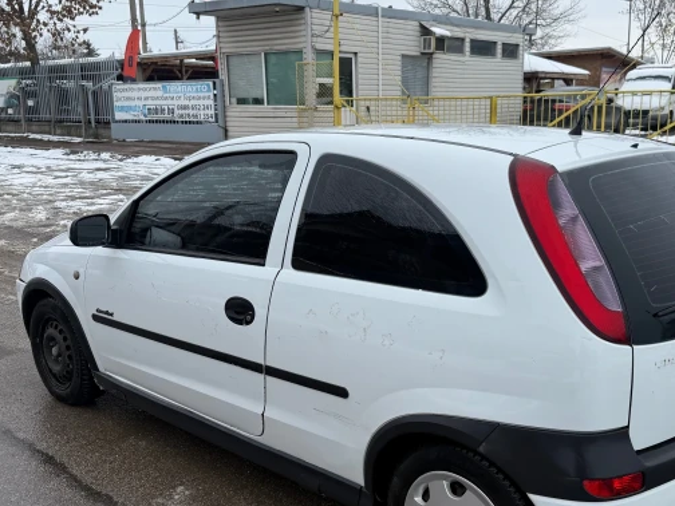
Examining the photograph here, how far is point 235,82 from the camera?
19.7 metres

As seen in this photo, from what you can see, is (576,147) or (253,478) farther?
(253,478)

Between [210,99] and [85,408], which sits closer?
[85,408]

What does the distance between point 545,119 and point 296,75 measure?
6563mm

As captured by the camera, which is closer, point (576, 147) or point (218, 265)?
point (576, 147)

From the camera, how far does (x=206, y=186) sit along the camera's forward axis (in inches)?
135

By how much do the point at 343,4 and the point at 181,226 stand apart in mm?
15751

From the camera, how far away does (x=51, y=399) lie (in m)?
4.52

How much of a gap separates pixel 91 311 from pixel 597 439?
8.97ft

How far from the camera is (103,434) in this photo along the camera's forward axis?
4.03 metres

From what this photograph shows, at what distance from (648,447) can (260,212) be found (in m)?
1.72

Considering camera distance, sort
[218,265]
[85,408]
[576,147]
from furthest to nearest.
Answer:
[85,408], [218,265], [576,147]

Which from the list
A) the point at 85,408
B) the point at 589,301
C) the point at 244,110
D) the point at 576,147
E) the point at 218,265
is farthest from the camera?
the point at 244,110

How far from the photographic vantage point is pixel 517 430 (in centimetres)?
213

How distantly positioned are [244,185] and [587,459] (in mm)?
1828

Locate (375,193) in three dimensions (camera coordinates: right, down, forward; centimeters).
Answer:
(14, -21, 264)

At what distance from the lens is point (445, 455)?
2330 millimetres

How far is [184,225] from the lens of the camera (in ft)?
11.3

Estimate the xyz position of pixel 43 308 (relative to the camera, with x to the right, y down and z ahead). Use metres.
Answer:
(-1.68, 0.32, 4.40)

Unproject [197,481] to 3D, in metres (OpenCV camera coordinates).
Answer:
(-0.65, 1.06, 3.50)

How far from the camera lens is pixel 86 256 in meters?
3.94

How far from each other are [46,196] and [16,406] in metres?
9.10

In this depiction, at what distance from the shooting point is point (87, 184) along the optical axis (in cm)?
1426
